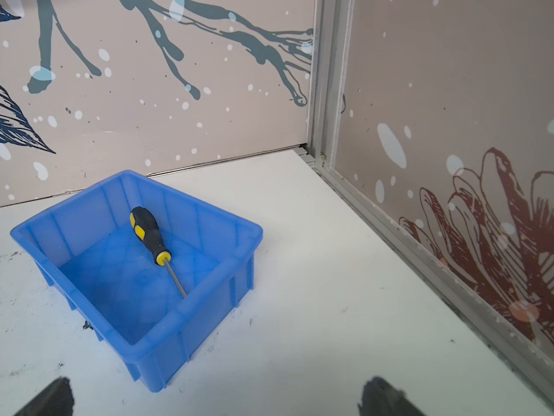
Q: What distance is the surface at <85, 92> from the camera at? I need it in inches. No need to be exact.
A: 15 in from the camera.
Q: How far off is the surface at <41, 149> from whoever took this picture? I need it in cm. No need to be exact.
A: Close to 39 cm.
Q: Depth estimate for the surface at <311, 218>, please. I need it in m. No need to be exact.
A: Approximately 0.35 m.
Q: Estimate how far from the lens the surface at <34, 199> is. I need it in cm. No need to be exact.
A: 41 cm or so.
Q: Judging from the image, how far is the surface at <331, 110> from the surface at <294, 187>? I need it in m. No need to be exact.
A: 0.17 m or so.
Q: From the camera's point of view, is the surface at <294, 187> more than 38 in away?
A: No
